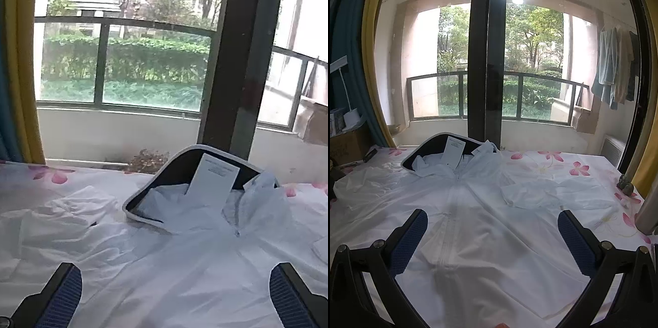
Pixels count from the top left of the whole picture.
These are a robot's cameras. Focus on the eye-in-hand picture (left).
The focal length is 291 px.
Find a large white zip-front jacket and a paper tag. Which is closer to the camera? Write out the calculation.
Large white zip-front jacket: pixel (179, 303), depth ≈ 28.4 cm
Paper tag: pixel (213, 180), depth ≈ 45.1 cm
Comparison: 28.4 < 45.1
Closer: large white zip-front jacket
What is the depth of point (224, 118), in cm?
57.6
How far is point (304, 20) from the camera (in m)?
2.05
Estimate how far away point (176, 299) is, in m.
0.29
